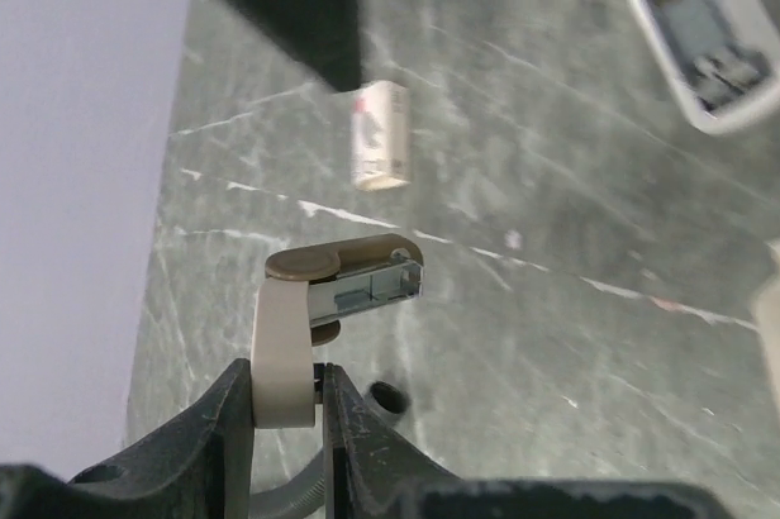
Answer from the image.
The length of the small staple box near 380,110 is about 5.8 cm.
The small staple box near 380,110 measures 3.1 cm across.
